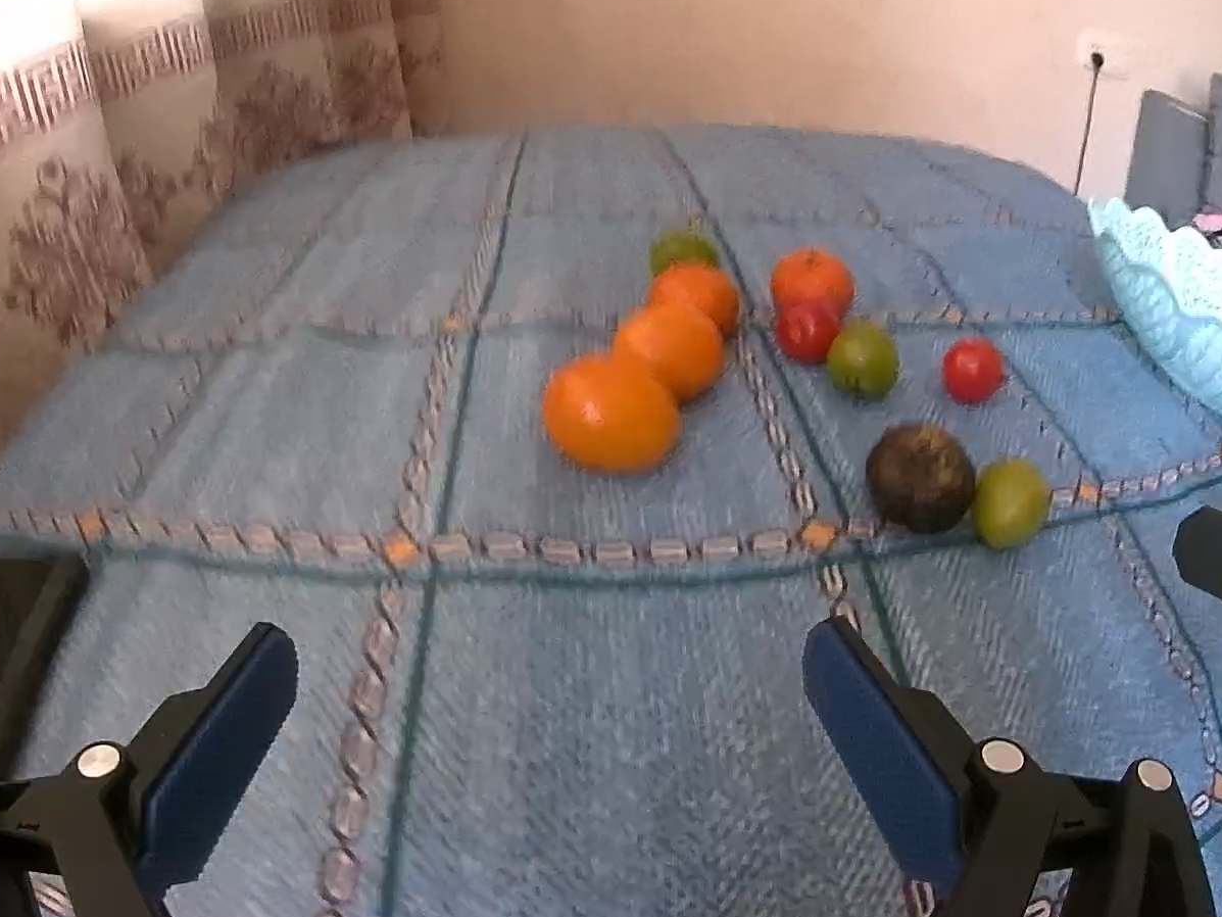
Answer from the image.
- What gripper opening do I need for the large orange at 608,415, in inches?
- 1.7 in
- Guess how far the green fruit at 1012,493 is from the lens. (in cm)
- 15.8 cm
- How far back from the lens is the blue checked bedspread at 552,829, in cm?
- 12.1 cm
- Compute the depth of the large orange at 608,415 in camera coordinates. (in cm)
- 19.2 cm
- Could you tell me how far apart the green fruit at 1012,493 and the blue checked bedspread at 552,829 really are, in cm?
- 16.5 cm
